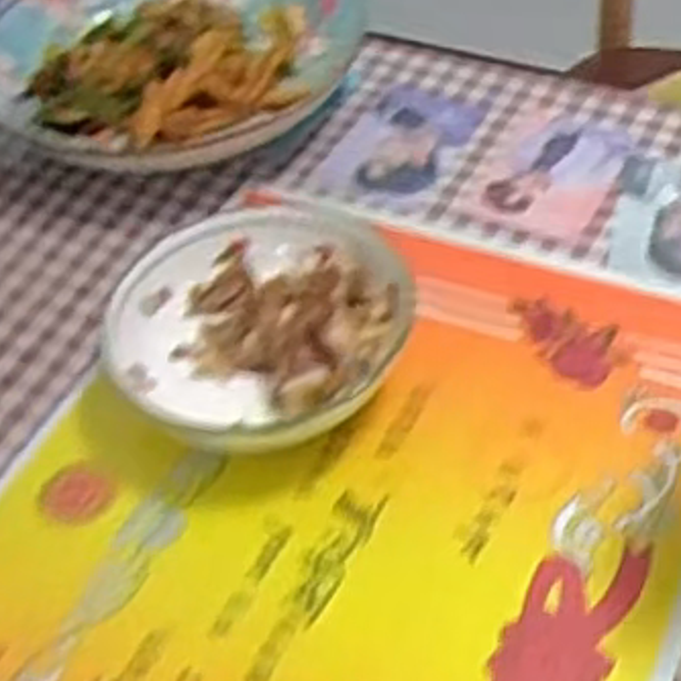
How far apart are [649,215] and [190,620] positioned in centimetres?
27.6

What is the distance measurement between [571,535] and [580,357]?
8.7cm

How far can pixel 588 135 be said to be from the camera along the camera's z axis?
0.578 meters

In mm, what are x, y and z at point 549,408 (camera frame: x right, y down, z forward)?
(84, 27, 472)

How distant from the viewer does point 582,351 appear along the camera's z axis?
48.6 cm

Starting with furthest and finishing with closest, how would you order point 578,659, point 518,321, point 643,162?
point 643,162 > point 518,321 > point 578,659

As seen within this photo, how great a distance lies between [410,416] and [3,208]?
0.793 feet

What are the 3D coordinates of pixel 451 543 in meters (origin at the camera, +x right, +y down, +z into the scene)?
(0.041, 0.074, 0.435)

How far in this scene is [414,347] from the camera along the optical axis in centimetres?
50.2

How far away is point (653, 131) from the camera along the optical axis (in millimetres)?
579

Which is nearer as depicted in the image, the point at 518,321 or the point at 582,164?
the point at 518,321

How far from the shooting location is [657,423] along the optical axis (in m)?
0.459

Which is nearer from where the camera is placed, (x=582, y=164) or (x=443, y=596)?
(x=443, y=596)

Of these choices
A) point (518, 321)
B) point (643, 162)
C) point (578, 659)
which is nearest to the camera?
point (578, 659)

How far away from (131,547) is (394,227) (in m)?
0.195

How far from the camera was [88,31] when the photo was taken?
2.103 feet

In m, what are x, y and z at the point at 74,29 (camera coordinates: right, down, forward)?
(-0.145, -0.170, 0.655)

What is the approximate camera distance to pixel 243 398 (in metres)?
0.480

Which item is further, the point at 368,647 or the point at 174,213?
the point at 174,213

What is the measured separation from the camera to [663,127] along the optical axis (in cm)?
57.9

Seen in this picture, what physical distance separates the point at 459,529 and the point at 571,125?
0.798ft

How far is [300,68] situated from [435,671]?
13.94 inches

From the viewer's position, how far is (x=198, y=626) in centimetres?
42.2
